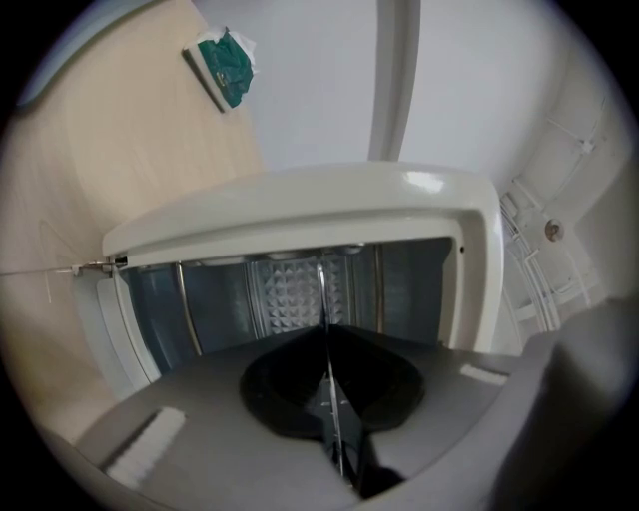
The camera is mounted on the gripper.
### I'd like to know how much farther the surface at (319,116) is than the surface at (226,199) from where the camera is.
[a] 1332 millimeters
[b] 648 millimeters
[b]

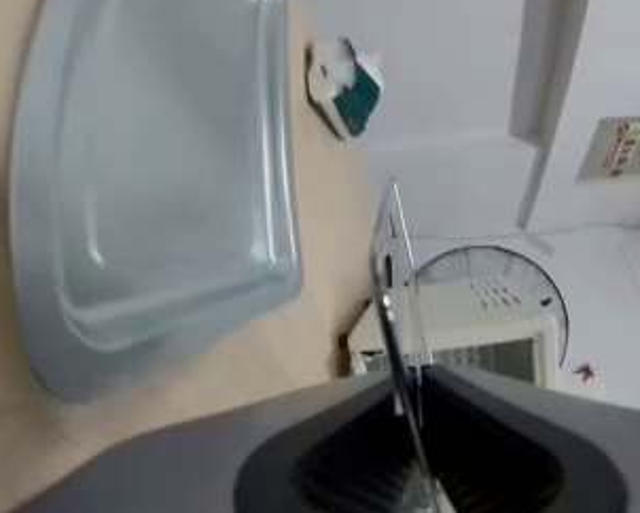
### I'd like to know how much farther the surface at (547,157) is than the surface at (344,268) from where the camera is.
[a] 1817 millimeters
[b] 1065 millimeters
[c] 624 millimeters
[c]

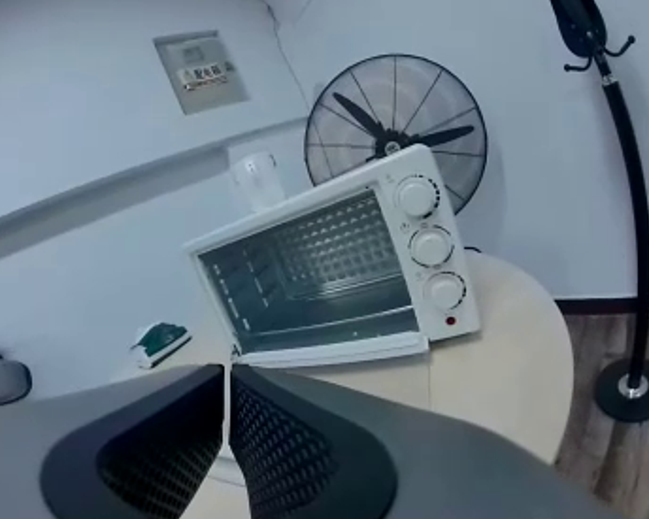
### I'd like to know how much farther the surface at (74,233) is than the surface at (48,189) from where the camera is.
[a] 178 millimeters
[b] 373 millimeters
[a]

